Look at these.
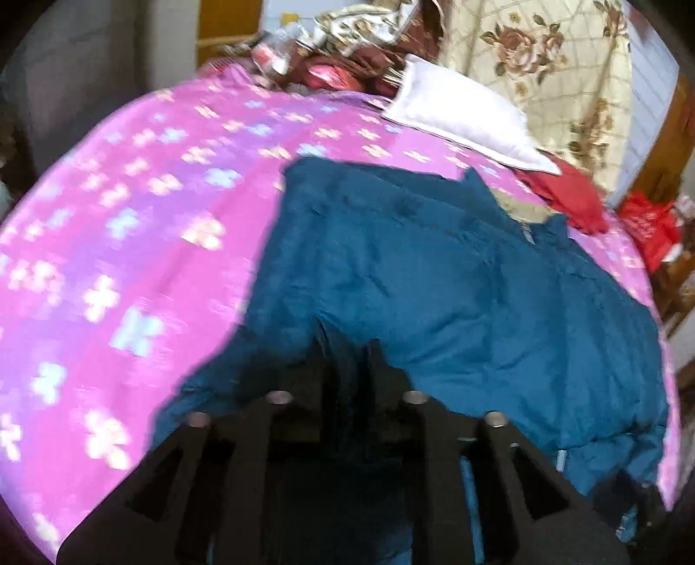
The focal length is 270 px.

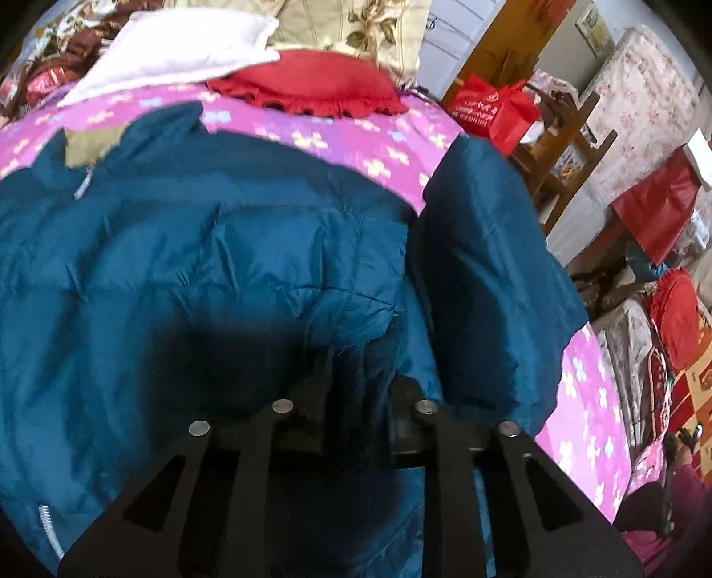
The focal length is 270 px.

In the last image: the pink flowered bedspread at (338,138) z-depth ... 33 cm
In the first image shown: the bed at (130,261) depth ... 18 cm
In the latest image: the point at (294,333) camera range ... 13 cm
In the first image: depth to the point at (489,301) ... 15 cm
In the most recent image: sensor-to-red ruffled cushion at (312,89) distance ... 35 cm
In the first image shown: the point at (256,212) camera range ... 24 cm
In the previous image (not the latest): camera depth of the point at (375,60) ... 54 cm
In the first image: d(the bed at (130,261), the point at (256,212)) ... 13 cm
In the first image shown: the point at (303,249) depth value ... 15 cm
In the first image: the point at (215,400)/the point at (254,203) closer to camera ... the point at (215,400)
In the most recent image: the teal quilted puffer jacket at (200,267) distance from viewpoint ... 13 cm
